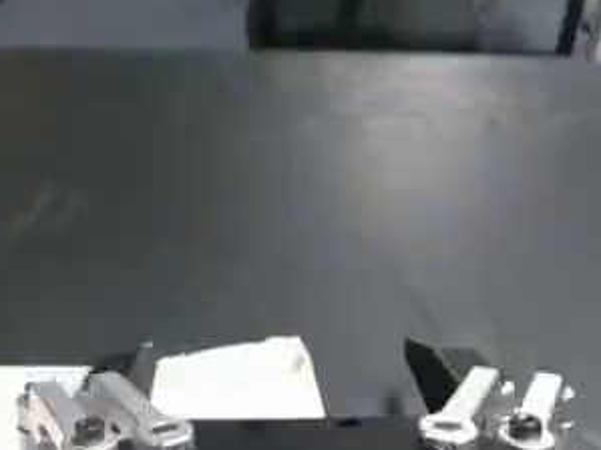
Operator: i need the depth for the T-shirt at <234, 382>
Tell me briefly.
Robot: 0.235 m from the camera.
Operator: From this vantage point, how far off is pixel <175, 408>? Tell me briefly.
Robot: It's 0.226 m away.
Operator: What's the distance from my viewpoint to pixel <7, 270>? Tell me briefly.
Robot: Pixel <7, 270> sits about 0.285 m away.
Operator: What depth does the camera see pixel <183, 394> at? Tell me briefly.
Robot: The depth is 0.231 m.
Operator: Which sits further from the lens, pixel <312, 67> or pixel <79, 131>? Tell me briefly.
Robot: That's pixel <312, 67>.
